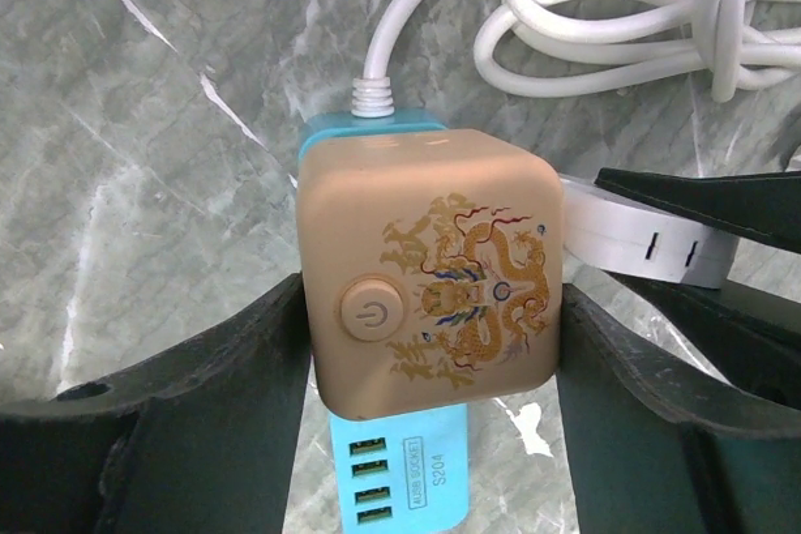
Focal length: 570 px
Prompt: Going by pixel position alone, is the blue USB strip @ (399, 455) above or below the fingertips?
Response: Below.

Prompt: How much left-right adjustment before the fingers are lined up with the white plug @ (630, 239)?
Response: 2 in right.

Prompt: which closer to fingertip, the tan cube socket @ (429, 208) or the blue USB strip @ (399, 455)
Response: The tan cube socket.

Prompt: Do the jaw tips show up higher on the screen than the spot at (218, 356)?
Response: Yes.

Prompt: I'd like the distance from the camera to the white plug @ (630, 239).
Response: 5 in.

